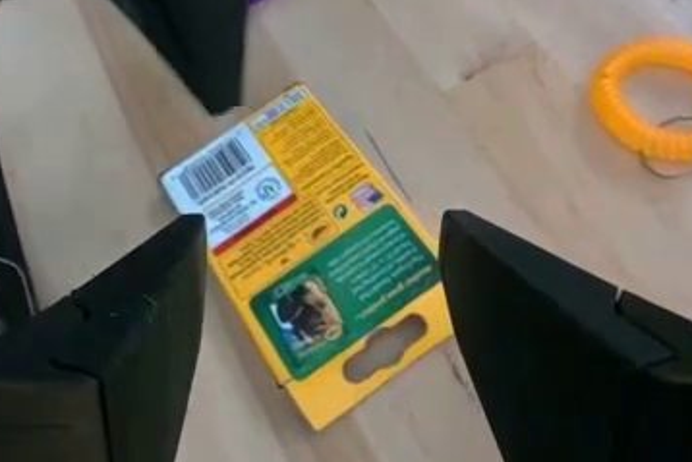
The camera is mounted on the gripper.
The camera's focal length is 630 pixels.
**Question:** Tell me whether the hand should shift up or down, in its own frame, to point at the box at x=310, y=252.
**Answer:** down

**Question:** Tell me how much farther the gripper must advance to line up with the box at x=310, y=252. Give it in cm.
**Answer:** 10.5 centimetres

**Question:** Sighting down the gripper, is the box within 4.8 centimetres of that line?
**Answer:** no

